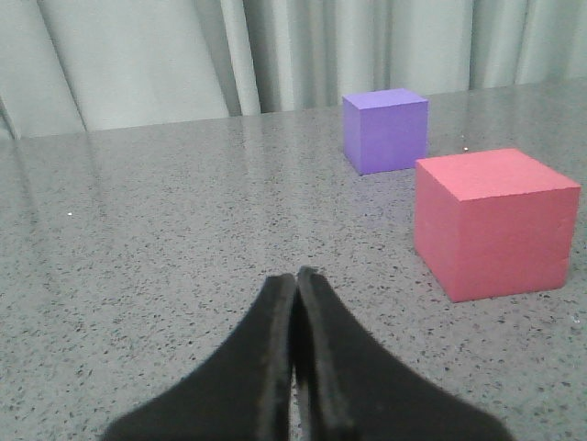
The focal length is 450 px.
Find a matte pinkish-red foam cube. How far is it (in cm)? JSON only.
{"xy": [496, 211], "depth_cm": 21.5}
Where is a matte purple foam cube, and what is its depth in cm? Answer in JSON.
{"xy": [386, 121], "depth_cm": 38.3}
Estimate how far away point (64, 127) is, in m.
0.62
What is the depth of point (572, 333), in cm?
20.7
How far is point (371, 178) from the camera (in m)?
0.39
